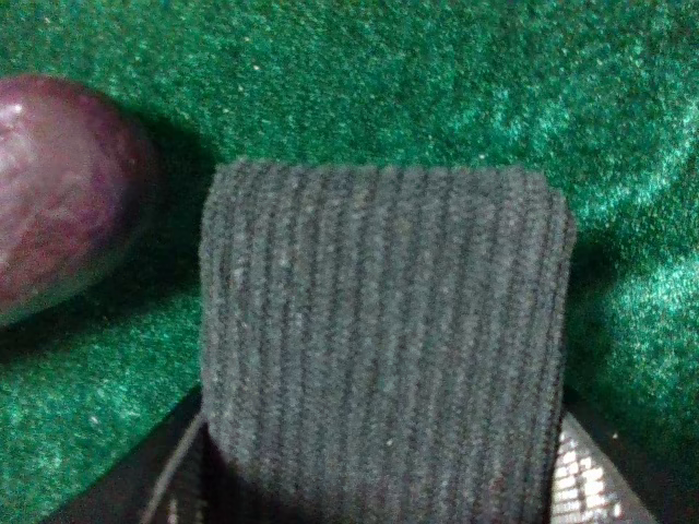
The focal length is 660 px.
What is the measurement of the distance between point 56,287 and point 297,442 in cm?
5.7

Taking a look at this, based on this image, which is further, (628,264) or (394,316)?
(628,264)

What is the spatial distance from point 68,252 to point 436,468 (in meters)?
0.072

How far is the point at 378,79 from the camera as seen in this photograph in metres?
0.134

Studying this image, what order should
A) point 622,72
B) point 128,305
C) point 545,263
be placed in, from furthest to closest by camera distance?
point 128,305, point 622,72, point 545,263

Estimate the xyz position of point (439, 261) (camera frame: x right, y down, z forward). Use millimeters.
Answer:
(13, -1, 90)

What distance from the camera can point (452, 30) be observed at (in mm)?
130

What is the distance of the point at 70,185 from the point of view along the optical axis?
11.1cm

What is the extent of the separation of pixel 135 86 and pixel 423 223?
8.2cm

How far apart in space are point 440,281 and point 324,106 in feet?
0.199

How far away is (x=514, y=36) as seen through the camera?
0.129 m

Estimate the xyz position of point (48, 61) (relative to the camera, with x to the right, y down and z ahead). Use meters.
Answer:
(-0.064, -0.044, 0.143)

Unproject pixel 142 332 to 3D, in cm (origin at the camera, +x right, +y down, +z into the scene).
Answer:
(-4.6, 1.5, 15.0)

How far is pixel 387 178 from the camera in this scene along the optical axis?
9.2cm

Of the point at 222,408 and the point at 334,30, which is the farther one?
the point at 334,30

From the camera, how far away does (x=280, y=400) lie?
0.301 ft

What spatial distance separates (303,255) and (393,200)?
15mm

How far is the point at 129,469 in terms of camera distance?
7.9 cm

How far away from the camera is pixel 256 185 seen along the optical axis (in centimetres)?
9.3

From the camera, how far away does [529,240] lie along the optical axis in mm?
89

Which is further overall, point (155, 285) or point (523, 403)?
point (155, 285)

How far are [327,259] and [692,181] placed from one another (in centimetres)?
8.2

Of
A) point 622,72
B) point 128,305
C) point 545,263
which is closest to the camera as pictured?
point 545,263
